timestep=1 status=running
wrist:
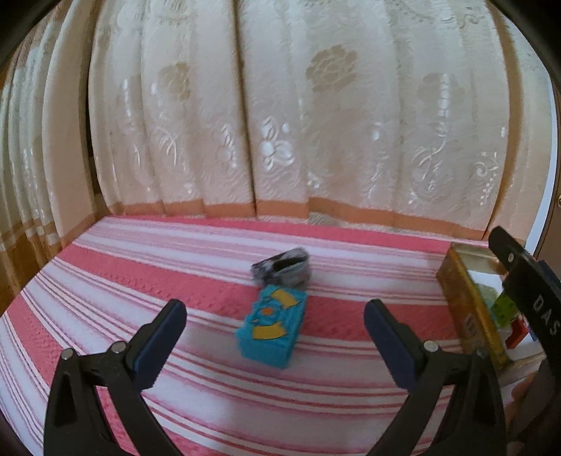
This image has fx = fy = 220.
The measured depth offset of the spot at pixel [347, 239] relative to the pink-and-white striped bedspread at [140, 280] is 92mm.
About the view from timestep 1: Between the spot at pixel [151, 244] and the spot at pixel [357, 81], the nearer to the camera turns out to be the spot at pixel [357, 81].
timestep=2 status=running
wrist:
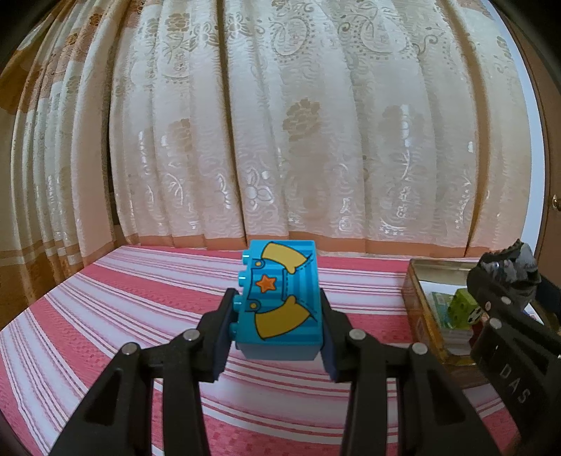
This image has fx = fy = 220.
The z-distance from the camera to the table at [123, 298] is 282mm.
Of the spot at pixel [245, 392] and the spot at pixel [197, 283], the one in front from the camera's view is the spot at pixel [245, 392].
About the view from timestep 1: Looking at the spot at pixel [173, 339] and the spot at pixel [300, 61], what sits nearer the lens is the spot at pixel [173, 339].
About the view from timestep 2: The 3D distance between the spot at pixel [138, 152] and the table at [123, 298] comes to 333mm.
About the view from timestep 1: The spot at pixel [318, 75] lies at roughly 260mm from the camera.
